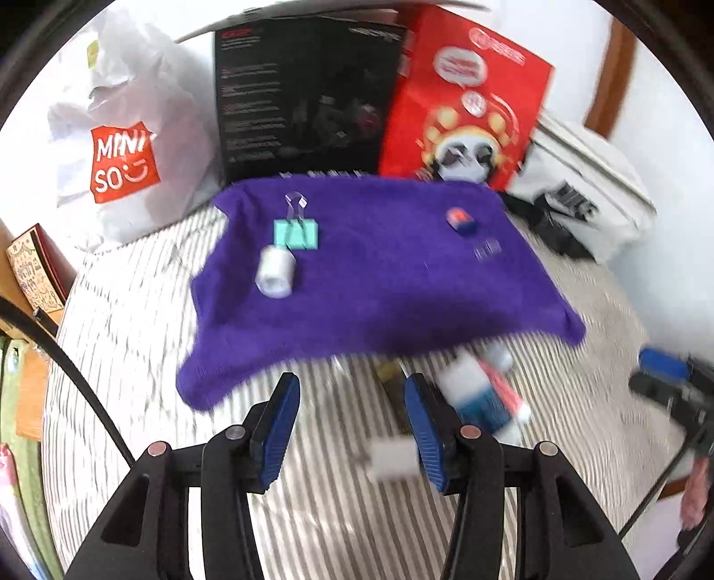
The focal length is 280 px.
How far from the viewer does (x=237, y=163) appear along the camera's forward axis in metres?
0.281

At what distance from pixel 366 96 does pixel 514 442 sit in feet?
1.208

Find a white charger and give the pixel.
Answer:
(393, 459)

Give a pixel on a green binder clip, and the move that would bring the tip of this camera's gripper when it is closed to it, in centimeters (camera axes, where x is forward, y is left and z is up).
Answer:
(296,234), offset (12.7, 5.4, 10.8)

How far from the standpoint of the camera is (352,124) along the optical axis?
0.910 ft

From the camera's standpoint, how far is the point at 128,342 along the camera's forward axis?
0.622ft

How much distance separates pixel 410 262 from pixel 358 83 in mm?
219

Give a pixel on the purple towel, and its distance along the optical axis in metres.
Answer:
(379, 290), 0.245 metres

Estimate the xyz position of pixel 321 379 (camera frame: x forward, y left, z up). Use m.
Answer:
(0.197, 0.023, -0.051)

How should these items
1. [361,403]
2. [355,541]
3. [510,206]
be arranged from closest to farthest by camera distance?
[355,541]
[361,403]
[510,206]

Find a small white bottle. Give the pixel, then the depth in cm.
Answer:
(276, 275), 21.0 cm

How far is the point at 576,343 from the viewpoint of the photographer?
0.235m

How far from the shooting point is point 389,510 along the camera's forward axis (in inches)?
5.76

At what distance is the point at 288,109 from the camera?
24.4 cm

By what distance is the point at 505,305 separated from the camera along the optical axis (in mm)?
255

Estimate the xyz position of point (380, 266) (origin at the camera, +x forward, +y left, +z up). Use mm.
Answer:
(263, -27, 42)

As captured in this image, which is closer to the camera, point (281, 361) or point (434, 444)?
point (434, 444)

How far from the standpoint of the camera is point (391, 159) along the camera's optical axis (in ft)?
1.053

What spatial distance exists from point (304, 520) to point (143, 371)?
173mm

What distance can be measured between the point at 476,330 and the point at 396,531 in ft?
0.591

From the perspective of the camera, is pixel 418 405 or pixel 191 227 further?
pixel 191 227
